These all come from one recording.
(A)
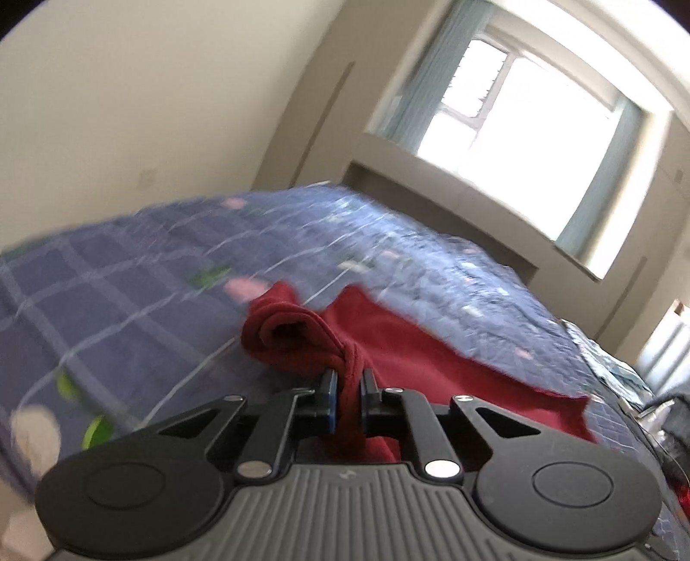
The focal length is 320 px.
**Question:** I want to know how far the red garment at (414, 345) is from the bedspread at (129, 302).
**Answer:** 0.9 ft

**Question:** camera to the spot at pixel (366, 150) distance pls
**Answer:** 5.9 ft

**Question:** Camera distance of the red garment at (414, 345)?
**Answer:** 1.0 ft

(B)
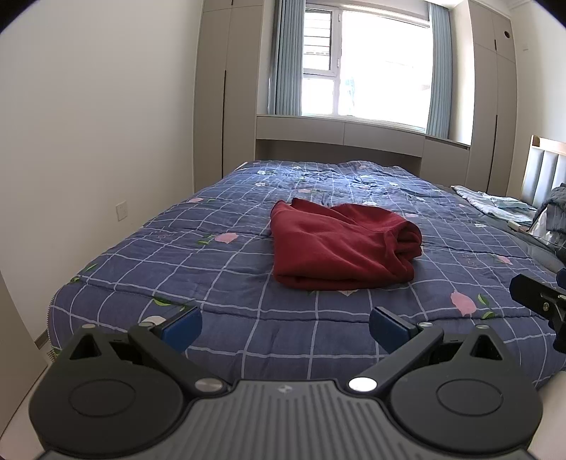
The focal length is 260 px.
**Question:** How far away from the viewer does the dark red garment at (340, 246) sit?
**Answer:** 1.2 ft

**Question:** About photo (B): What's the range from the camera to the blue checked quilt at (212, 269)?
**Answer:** 1.2 ft

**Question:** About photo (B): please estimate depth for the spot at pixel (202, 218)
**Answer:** 1.8 ft

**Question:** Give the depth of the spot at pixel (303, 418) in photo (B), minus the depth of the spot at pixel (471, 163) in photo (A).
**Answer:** -7.1 ft

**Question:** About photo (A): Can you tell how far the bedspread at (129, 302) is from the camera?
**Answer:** 0.7 ft

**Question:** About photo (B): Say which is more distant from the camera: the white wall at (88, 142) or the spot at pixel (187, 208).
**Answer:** The white wall at (88, 142)

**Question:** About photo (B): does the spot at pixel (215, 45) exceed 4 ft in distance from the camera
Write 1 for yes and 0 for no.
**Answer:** 1

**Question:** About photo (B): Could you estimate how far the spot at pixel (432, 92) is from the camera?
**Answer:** 6.5 ft

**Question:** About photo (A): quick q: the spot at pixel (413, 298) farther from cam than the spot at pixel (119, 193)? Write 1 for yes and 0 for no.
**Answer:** 0

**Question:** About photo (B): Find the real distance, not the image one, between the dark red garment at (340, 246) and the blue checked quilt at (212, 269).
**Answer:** 0.6 ft

